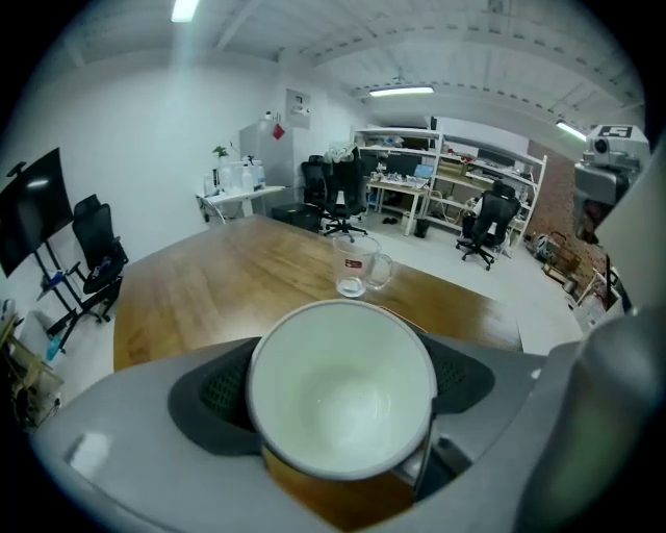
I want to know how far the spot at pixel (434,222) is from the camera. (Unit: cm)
About 321.0 cm
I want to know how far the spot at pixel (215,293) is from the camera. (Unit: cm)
About 27.6 cm
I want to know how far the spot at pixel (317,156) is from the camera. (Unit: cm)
About 235.0 cm
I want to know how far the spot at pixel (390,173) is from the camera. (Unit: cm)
About 269.9 cm
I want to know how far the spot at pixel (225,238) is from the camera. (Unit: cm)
About 47.5 cm
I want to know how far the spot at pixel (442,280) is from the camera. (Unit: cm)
About 34.0 cm
